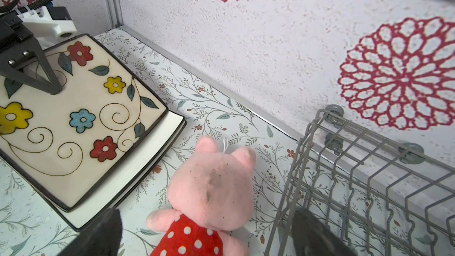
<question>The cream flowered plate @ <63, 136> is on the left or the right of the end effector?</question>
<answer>left</answer>
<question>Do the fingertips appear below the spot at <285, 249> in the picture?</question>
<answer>no</answer>
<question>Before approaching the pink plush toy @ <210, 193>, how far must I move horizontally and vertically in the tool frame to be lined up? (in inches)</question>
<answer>right: 0.2 inches and down: 4.3 inches</answer>
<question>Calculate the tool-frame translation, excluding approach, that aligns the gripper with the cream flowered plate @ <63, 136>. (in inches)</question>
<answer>left: 8.2 inches and down: 3.3 inches</answer>
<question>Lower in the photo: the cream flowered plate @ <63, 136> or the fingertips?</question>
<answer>the fingertips</answer>
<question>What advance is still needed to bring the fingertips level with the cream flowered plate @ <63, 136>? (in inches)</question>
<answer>7.2 inches</answer>
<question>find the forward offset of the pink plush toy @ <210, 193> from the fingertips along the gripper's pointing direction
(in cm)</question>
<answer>10.8 centimetres</answer>
